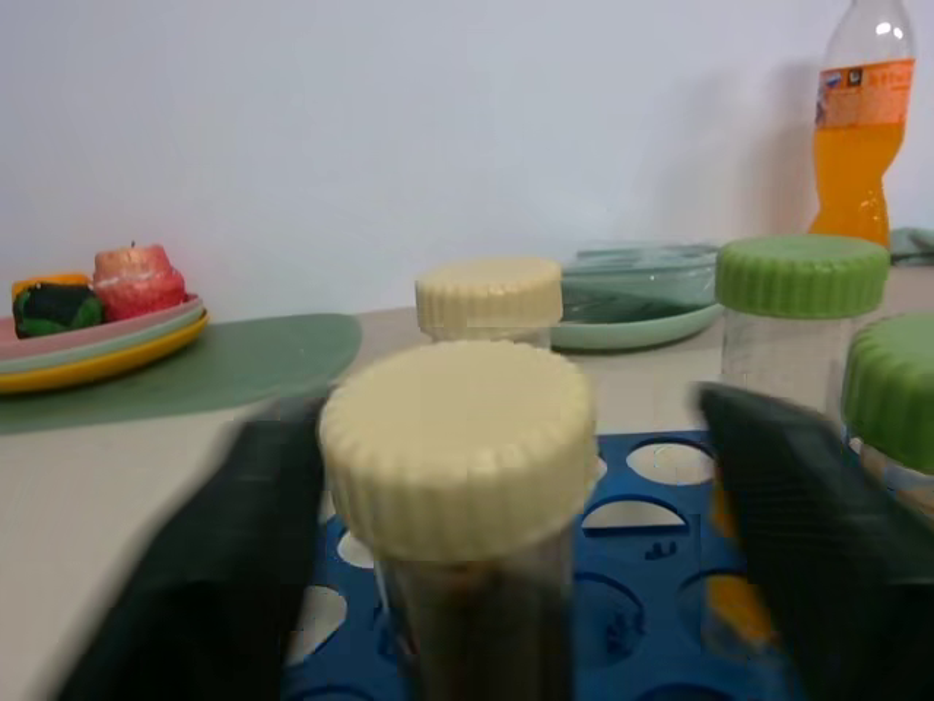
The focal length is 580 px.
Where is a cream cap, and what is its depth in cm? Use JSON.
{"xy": [458, 446], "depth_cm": 6.6}
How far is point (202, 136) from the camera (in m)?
0.523
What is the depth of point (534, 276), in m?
0.132
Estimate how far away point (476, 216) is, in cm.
55.0
